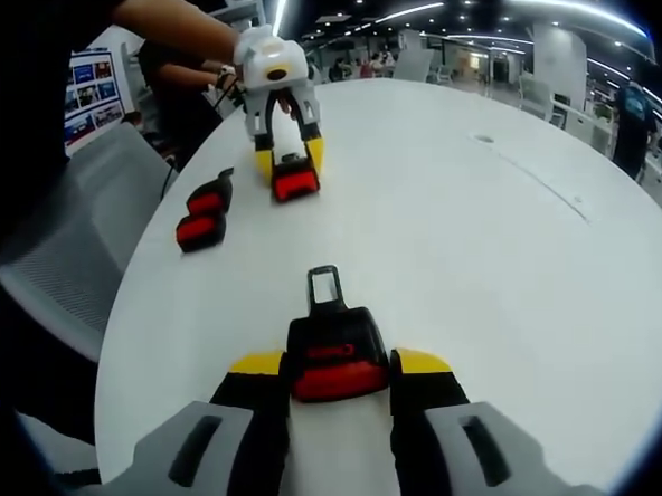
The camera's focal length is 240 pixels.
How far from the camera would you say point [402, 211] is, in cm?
Roughly 24.2 cm from the viewpoint.
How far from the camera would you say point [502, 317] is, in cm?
Looks like 13.7 cm.
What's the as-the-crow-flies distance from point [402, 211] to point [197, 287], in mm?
Straight line: 223 mm.
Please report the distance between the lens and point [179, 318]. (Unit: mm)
178 mm or so.
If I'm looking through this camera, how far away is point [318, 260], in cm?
Point [318, 260] sits about 20.8 cm away.
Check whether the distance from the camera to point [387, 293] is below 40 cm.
Yes.
